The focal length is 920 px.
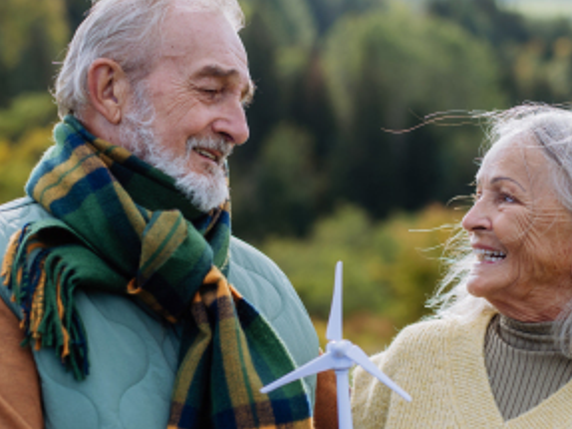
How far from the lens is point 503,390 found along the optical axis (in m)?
2.57

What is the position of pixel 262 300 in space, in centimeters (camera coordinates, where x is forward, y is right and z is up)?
(265, -7, -25)

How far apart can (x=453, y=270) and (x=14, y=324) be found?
4.80 ft

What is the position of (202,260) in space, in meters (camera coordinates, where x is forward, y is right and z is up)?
(2.22, -0.20, -0.11)

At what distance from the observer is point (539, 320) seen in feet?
8.62

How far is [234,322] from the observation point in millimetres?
2222

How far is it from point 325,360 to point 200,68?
0.84 meters

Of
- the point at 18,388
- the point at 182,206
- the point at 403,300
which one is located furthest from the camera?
the point at 403,300

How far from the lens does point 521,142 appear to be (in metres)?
2.60

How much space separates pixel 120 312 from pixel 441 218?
42766 millimetres

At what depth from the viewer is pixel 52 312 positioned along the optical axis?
6.61 ft

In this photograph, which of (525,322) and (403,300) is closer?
(525,322)

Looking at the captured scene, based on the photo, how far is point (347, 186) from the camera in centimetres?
6377

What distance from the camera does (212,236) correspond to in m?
2.47

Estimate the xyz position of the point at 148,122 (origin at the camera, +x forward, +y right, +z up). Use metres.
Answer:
(2.39, -0.35, 0.23)

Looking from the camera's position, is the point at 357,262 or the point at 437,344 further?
the point at 357,262

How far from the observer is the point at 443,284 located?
9.84 feet

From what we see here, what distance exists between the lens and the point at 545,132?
2586 millimetres

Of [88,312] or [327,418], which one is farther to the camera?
[327,418]

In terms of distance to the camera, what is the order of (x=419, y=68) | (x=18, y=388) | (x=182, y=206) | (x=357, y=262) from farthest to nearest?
(x=419, y=68)
(x=357, y=262)
(x=182, y=206)
(x=18, y=388)

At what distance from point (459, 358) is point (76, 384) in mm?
1149

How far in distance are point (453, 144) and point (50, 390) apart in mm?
63808

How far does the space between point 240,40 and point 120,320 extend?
84 centimetres
